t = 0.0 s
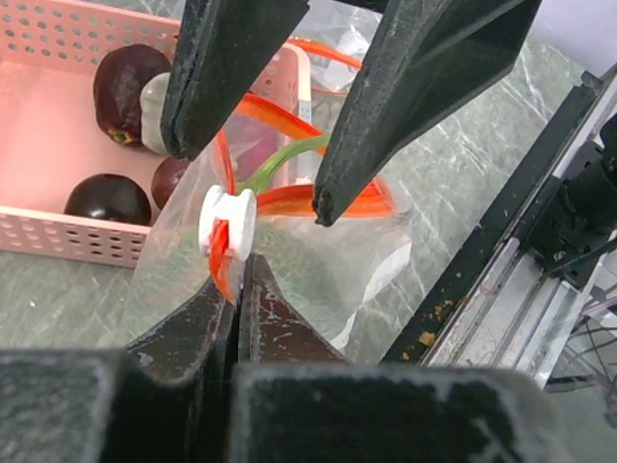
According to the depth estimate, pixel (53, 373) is 3 centimetres from the camera.
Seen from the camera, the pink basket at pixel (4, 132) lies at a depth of 43 centimetres.
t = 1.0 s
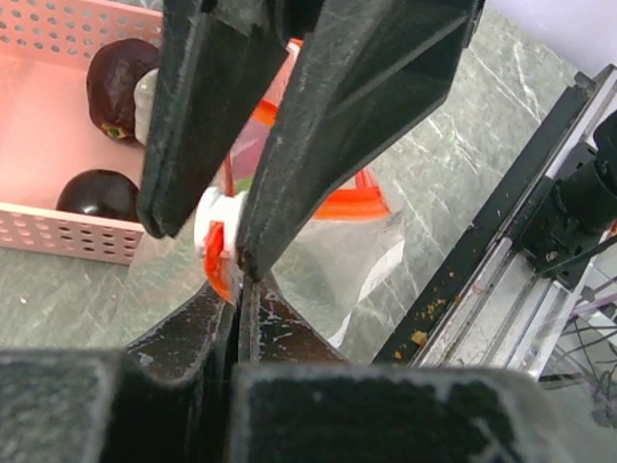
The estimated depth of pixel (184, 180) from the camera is 11 centimetres.
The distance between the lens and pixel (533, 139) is 63 centimetres.
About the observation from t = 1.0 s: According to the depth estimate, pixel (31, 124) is 43 centimetres from the camera.
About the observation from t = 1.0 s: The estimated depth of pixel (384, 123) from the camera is 13 centimetres.
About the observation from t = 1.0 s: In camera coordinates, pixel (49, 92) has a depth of 45 centimetres.
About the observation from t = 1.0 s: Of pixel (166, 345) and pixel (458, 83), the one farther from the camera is pixel (458, 83).
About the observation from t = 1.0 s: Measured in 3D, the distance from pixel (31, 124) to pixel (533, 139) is 55 centimetres.
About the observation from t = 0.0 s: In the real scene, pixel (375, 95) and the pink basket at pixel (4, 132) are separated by 43 centimetres, point to point.
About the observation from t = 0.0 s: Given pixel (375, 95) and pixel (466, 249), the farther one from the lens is pixel (466, 249).
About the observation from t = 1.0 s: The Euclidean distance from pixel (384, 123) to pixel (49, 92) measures 42 centimetres.
